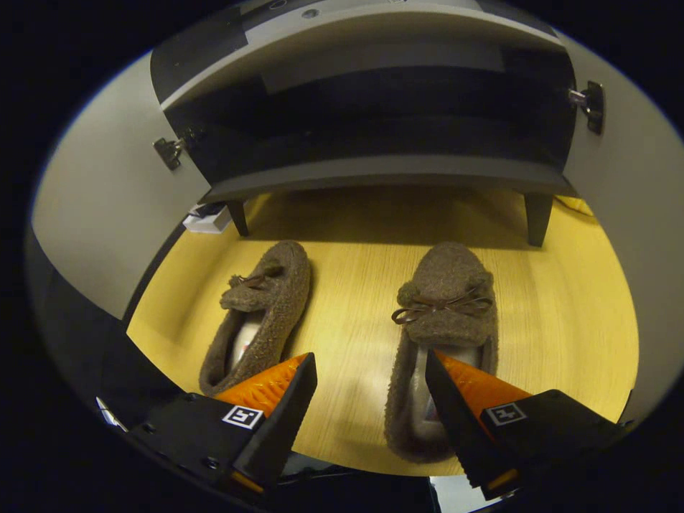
camera-nearest of the surface at (377, 236) and the yellow floor at pixel (354, 300): the yellow floor at pixel (354, 300)
the surface at (266, 246) range from camera: 14.3 inches
larger camera distance the surface at (180, 273) or the surface at (357, 305): the surface at (180, 273)
the surface at (265, 163) z-depth: 11.9 inches
the surface at (377, 236) → the yellow floor at pixel (354, 300) length: 4.4 inches
camera range to the surface at (231, 262): 14.2 inches
camera range to the surface at (314, 267): 12.0 inches
measured distance the surface at (266, 246) to the surface at (357, 305): 7.8 inches
